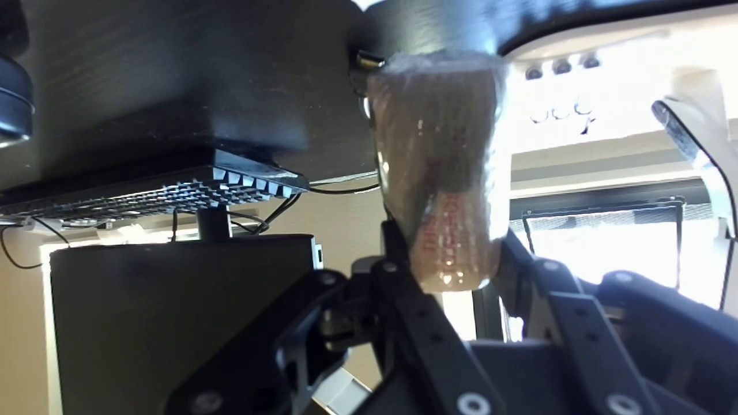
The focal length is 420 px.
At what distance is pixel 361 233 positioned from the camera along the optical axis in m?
0.84

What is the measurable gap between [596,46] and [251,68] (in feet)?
0.59

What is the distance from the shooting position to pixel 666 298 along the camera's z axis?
0.11 meters

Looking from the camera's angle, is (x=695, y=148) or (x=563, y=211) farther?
(x=563, y=211)

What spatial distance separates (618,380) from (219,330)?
523mm

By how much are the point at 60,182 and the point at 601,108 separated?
1.911 feet

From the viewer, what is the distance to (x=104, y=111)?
0.28 meters

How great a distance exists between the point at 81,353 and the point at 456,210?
0.75m

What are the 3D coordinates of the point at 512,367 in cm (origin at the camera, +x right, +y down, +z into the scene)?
(3.0, 3.4, 9.0)

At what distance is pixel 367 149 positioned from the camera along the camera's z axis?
0.48 metres

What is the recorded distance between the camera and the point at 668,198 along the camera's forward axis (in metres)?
0.68

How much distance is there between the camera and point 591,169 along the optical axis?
25.35 inches

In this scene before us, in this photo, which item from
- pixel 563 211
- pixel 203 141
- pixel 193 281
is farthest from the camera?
pixel 563 211

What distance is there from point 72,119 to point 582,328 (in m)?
0.33

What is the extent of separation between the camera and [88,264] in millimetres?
659

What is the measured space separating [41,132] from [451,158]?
0.32 metres

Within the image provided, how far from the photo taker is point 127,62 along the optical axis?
208 mm

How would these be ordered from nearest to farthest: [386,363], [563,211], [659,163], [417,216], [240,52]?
[386,363] < [417,216] < [240,52] < [659,163] < [563,211]

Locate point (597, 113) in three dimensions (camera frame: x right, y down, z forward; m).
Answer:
(0.153, -0.065, 0.288)

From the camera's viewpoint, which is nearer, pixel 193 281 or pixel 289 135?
pixel 289 135

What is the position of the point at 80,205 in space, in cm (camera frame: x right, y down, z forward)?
(-37.2, -0.4, 54.1)

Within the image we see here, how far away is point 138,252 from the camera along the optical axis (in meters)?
0.60

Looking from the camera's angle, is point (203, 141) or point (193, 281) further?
point (193, 281)
